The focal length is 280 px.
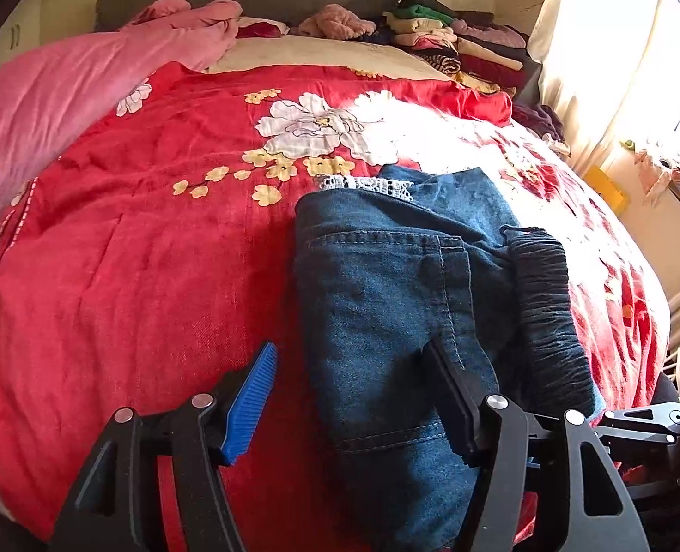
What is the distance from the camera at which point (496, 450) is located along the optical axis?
5.3 centimetres

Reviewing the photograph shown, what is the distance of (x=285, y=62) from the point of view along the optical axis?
62.0 centimetres

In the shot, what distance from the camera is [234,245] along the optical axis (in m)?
0.172

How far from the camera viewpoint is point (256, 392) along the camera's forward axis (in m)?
0.092

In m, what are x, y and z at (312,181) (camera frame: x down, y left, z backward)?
(-0.076, 0.022, -0.218)

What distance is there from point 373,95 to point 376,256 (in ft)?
1.173

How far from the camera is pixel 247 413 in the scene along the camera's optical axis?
0.081 m

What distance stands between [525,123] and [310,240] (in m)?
1.707

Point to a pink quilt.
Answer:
(48, 111)

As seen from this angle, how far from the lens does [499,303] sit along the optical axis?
125 millimetres

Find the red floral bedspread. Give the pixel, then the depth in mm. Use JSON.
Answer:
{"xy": [141, 259], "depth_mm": 155}

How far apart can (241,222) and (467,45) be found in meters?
1.879

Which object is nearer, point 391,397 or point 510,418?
point 510,418

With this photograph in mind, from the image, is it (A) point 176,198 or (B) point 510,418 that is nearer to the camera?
(B) point 510,418

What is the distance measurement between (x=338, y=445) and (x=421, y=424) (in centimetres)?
3.3

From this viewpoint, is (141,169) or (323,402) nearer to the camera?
(323,402)

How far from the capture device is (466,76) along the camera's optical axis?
1284 millimetres

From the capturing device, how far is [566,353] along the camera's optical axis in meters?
0.097

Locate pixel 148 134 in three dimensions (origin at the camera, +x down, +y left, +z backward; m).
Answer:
(-0.150, 0.205, -0.224)
